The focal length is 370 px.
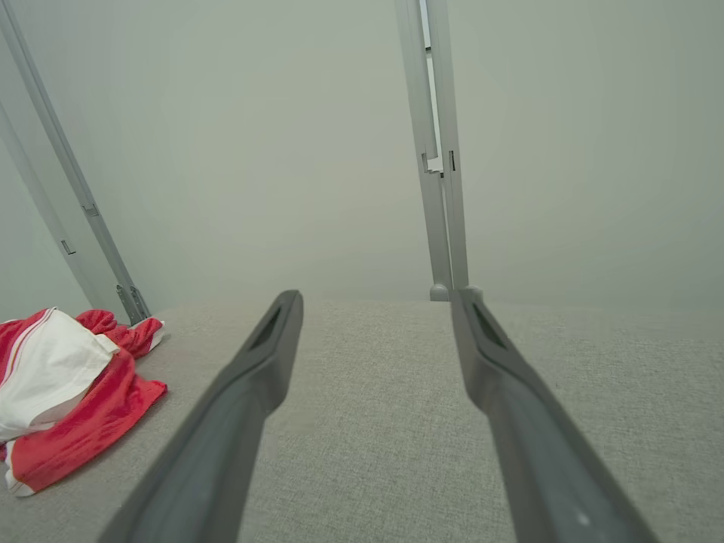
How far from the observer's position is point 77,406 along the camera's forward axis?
339mm

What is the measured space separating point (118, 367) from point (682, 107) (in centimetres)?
77.4

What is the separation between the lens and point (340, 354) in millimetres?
383

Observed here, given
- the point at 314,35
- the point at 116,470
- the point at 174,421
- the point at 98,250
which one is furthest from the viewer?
the point at 98,250

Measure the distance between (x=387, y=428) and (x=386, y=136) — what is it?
546mm

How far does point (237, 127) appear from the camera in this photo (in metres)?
0.80

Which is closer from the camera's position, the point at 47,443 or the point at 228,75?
the point at 47,443

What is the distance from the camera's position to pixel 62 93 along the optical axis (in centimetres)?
95.5

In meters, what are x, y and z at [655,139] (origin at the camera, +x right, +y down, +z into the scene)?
(0.426, -0.192, 0.524)

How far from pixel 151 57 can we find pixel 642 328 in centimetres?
101.0

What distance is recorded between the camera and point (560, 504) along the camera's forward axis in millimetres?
58

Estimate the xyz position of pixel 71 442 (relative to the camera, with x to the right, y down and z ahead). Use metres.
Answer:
(-0.246, 0.145, 0.308)

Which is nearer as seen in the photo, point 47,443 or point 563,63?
point 47,443

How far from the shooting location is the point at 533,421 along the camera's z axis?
72mm

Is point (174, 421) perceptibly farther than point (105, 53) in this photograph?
No

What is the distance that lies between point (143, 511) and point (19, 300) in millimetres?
1006

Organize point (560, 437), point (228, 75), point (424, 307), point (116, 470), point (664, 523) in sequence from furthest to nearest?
point (228, 75)
point (424, 307)
point (116, 470)
point (664, 523)
point (560, 437)

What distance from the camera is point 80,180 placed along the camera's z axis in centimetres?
105.4

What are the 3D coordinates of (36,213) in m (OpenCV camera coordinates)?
(-0.717, -0.129, 0.800)

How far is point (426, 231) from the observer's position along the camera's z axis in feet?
2.41

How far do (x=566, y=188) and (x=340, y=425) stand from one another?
0.53 m

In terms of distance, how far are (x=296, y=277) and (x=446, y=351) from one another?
612mm

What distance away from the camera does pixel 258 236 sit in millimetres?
906
